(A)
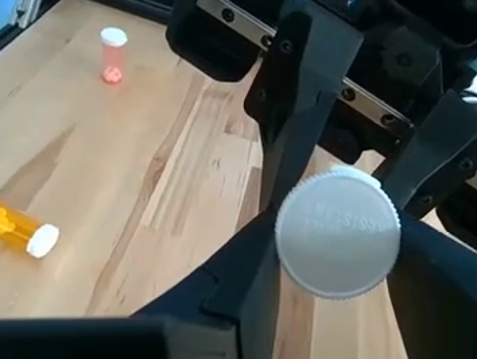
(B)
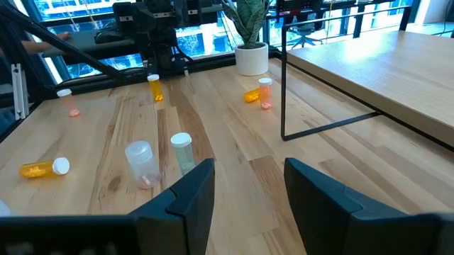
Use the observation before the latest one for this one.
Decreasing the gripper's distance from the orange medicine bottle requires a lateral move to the left.
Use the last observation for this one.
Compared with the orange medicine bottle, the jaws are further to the right in the image.
